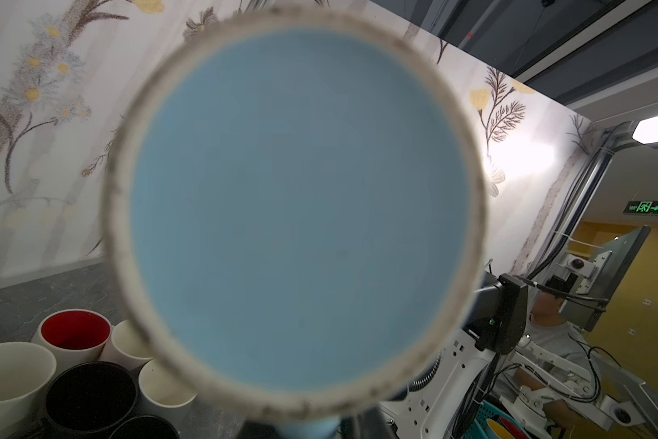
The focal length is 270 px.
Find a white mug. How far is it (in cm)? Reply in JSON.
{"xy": [128, 351], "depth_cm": 40.4}
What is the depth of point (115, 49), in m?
0.53
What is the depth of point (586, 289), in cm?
66.3
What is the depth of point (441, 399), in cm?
37.7
